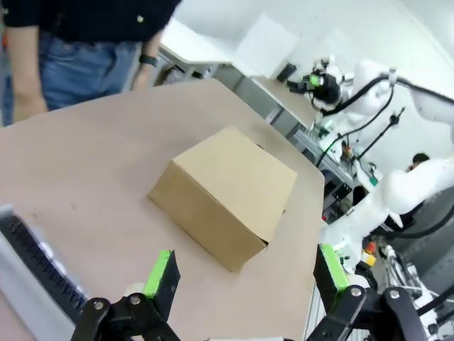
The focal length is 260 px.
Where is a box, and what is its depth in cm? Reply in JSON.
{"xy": [224, 190], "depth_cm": 37.7}
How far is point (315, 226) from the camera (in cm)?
65.8
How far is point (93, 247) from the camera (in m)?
0.286
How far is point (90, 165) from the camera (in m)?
0.365
